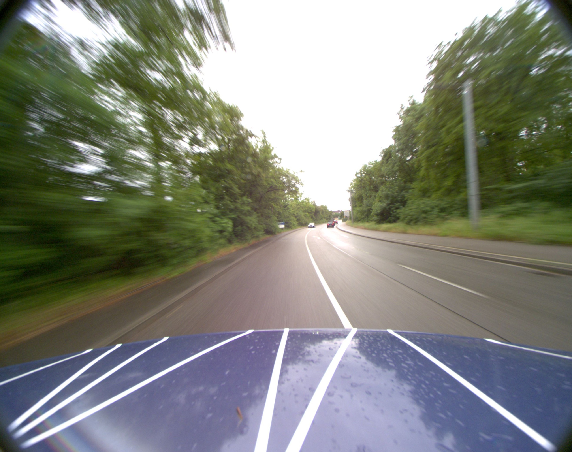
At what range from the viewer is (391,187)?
94.0ft

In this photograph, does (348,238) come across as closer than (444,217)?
No

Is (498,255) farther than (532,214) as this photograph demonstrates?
No

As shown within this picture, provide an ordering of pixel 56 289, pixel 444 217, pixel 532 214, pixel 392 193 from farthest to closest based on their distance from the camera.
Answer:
pixel 392 193
pixel 444 217
pixel 532 214
pixel 56 289

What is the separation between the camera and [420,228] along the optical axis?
18148 millimetres

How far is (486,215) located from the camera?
13.8 metres

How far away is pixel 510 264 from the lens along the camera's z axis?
6466 millimetres

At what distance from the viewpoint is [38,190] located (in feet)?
11.0

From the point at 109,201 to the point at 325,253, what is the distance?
33.0 feet

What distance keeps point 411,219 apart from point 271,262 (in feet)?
54.3

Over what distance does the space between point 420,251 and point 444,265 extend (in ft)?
11.4

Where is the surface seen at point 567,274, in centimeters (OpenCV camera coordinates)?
(714, 118, 512)

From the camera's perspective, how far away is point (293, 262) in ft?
30.2

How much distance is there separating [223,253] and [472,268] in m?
10.8

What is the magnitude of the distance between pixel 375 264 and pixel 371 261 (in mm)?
579

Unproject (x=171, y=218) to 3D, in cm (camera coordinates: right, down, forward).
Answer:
(-369, -32, 640)

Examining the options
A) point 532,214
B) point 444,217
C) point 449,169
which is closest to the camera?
point 532,214

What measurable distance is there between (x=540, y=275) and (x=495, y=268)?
47.1 inches

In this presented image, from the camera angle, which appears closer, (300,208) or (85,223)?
(85,223)

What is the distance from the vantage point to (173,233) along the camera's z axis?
21.7 feet

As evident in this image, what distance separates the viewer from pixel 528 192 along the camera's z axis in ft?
44.8

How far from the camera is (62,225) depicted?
11.9ft

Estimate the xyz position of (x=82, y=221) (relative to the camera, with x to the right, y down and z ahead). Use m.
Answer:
(-4.27, -0.15, 4.19)
